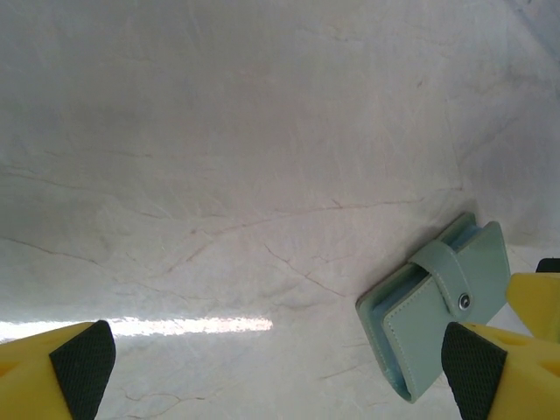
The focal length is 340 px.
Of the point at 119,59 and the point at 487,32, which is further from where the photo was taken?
the point at 487,32

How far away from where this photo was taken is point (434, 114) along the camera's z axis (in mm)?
196

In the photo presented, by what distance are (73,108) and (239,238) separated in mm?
81

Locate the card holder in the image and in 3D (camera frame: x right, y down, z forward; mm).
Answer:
(437, 315), at (95, 61, 201)

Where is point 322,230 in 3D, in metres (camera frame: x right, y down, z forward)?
(0.024, 0.010, 0.175)

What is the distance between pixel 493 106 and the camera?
0.719 feet

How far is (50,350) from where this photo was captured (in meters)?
0.071

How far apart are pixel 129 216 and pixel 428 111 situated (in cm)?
16.6

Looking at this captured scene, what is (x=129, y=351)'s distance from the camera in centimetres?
14.1

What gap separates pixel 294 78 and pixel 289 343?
131mm

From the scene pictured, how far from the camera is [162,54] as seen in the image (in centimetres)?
12.6

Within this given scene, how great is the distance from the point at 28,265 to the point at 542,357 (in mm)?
150

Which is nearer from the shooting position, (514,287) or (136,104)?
(136,104)

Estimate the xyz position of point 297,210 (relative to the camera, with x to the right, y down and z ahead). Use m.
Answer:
(0.011, 0.000, 0.166)

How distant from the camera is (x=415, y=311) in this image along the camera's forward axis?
19.2 cm

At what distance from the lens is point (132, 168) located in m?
0.129

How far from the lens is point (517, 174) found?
0.807 feet

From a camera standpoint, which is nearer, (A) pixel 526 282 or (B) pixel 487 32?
(A) pixel 526 282
